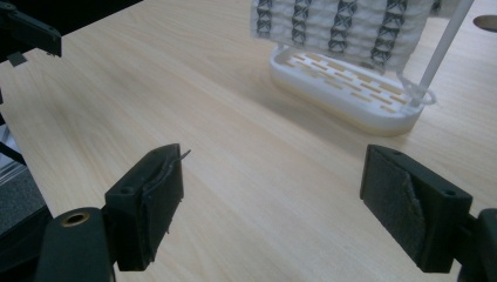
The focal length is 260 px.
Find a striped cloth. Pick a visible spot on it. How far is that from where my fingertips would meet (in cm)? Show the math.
Where the fingertips would meet: pixel (268, 155), depth ≈ 11.2 cm
Striped cloth: pixel (365, 32), depth ≈ 19.4 cm
Forward = object depth - fingertip depth = 19.4 - 11.2 = 8.2 cm
Right of the fingertips ≈ 8.1 cm
Down from the fingertips ≈ -8.9 cm
Distance = √(forward² + right² + down²) = √(8.2² + 8.1² + (-8.9)²) = 14.6 cm
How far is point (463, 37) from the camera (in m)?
0.313
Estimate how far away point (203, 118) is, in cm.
27.6
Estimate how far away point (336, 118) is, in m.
0.253
